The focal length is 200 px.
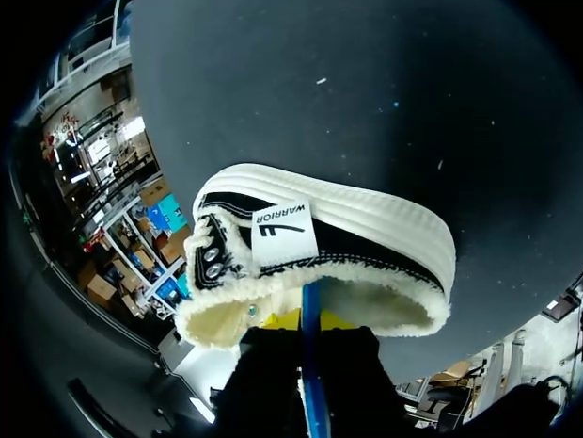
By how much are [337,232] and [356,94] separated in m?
0.072

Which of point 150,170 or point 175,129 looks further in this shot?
point 150,170

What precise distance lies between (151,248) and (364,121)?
10.233ft

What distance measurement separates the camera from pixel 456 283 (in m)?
0.099

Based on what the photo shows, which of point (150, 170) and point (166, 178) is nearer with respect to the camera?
point (166, 178)

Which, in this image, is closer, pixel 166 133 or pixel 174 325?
pixel 166 133

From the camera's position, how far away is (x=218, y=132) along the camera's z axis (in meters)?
0.172

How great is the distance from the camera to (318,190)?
121 mm

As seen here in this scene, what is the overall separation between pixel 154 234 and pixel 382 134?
3207 mm

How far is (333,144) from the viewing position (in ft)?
0.358

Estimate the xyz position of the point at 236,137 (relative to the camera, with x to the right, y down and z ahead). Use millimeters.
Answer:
(-49, -73, 160)

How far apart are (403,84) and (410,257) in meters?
0.080

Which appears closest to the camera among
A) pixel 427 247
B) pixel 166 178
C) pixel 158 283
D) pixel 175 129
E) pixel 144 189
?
pixel 427 247

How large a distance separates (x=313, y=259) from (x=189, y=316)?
0.078 meters

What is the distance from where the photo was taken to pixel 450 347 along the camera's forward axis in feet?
0.435

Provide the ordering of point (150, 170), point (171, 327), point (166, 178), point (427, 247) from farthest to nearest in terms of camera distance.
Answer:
point (171, 327)
point (150, 170)
point (166, 178)
point (427, 247)

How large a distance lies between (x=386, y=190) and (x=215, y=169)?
0.188 meters

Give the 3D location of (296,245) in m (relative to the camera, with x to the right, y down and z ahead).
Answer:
(0.002, 0.013, 0.096)

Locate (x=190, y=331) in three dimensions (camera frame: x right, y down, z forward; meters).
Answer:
(-0.069, 0.072, 0.104)

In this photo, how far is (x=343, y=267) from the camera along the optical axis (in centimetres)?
7.9

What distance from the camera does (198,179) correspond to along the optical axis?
10.69 inches

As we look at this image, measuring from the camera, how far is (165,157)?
341 millimetres

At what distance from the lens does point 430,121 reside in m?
0.066
